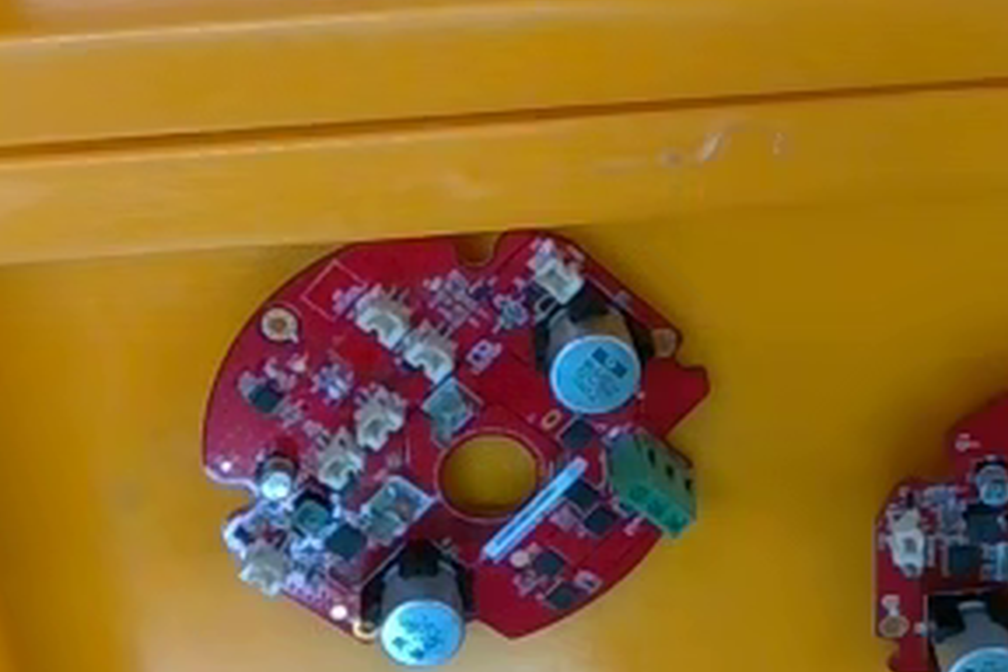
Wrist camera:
Would the part of the circuit board at (337, 421) be in the half of this photo touching the neighbouring image if the neighbour went on the right?
No.
If a printed copy of the photo were rotated by 180 degrees once, where would the circuit board at (337, 421) be, left or right?
Right.
